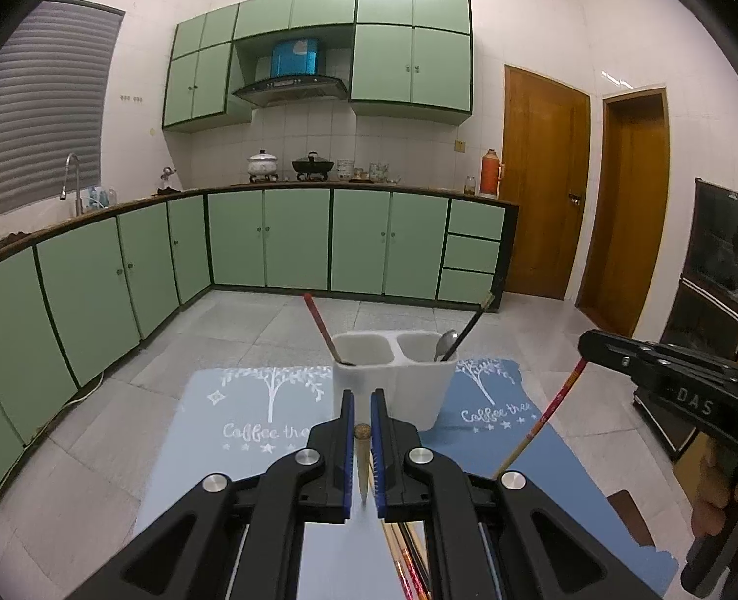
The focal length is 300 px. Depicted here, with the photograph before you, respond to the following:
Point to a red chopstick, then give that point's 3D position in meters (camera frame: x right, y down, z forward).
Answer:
(320, 326), at (-0.046, 0.025, 0.278)

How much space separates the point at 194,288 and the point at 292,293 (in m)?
0.71

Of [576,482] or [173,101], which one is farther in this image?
[173,101]

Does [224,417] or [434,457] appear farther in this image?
[224,417]

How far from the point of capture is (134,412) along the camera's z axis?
88.8cm

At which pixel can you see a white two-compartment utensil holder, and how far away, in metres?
(387,379), 0.325 metres

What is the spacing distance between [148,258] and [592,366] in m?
2.67

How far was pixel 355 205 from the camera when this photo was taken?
1.80 metres

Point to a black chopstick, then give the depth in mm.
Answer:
(470, 326), 343 mm

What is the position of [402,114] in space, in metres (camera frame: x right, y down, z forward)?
(0.254, -1.367, 1.895)

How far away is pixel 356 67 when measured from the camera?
1518mm

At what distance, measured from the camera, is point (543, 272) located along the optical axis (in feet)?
7.87

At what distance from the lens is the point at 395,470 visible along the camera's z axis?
0.07 metres

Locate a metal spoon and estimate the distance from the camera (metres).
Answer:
[445, 346], 0.366 metres

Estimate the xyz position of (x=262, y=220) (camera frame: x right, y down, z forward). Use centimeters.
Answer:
(-70.7, -54.3, 187.8)

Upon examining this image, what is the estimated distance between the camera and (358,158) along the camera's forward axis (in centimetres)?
217.2

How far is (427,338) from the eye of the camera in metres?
0.39

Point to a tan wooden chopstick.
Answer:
[362, 461]

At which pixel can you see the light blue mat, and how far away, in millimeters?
(245, 429), 350 millimeters

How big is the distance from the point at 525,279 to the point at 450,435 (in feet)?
8.13

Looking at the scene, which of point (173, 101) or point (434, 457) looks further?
point (173, 101)

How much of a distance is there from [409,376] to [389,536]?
0.592 ft

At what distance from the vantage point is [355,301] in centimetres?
204.6
